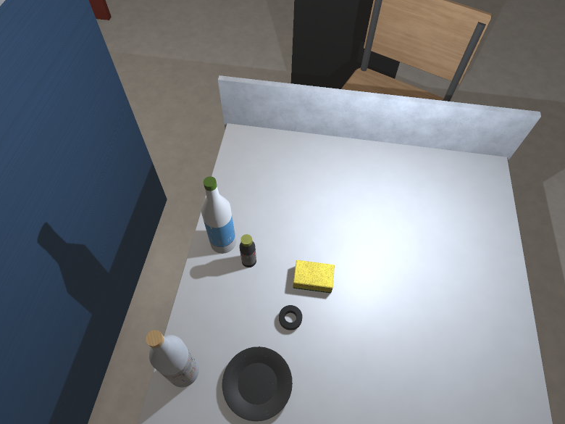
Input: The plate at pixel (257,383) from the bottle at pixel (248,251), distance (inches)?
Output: 13.0
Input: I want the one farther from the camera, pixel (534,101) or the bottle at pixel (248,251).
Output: pixel (534,101)
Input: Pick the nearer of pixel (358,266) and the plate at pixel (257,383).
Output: plate at pixel (257,383)
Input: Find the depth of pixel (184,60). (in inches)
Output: 101.1
